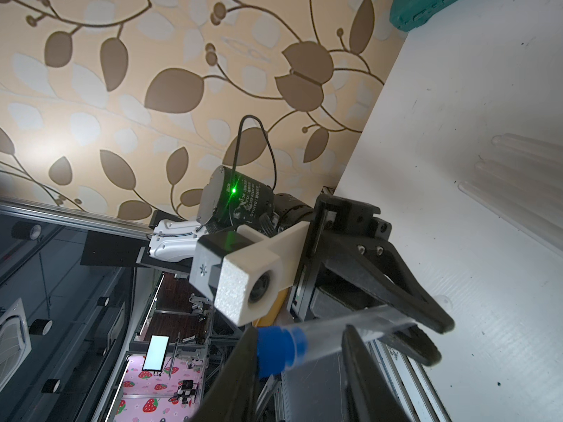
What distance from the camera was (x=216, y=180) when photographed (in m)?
0.24

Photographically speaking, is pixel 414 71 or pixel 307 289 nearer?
pixel 307 289

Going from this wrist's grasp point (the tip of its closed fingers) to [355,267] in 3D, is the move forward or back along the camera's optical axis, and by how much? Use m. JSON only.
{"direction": "forward", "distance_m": 0.058}

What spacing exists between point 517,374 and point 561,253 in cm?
11.8

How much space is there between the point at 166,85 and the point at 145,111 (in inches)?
3.42

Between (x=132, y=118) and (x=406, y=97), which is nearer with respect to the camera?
(x=406, y=97)

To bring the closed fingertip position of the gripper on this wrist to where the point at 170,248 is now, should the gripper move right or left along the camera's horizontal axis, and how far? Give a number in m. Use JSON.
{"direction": "left", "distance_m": 0.191}

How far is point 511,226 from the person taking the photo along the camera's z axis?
0.802 ft

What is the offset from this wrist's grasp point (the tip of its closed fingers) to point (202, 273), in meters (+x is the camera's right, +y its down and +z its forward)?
(-0.054, -0.014, 0.051)

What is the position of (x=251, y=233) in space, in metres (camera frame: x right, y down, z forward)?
(-0.020, 0.014, 0.165)

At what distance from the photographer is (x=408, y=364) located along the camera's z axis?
33.6 cm

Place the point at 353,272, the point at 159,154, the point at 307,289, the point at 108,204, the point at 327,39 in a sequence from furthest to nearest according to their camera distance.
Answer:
the point at 108,204 → the point at 159,154 → the point at 327,39 → the point at 307,289 → the point at 353,272

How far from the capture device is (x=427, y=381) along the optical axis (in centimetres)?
30.4

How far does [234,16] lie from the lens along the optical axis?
1.725 feet

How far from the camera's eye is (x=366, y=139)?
55.9 cm

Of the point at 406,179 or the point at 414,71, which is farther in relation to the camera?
the point at 414,71

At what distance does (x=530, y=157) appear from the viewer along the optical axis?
23.8 centimetres

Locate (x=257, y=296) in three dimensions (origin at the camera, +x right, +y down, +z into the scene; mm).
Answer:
(-13, 46, 137)

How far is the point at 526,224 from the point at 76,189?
97.4 cm

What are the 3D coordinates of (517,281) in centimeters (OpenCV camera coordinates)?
(24.5, 6.8, 23.1)

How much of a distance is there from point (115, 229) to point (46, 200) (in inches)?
7.53

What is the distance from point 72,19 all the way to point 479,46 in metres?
0.77

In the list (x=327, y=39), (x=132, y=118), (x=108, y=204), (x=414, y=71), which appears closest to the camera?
(x=414, y=71)

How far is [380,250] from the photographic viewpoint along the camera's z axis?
177 millimetres

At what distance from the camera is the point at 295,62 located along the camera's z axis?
577 mm

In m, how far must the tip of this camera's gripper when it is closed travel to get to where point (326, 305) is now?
0.08

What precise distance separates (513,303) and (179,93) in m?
0.71
